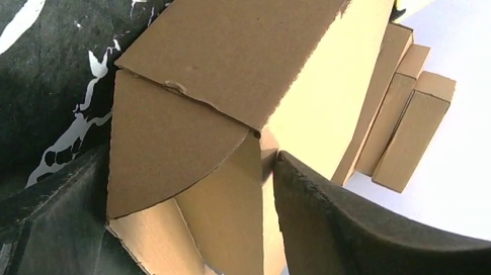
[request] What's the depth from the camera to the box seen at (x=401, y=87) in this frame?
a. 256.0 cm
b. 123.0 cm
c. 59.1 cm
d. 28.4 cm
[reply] c
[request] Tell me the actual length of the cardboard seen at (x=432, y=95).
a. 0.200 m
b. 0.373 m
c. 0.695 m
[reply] a
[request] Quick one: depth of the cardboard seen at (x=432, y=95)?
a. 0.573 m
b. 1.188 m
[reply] a
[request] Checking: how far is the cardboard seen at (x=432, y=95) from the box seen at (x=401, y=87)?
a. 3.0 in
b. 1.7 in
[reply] b
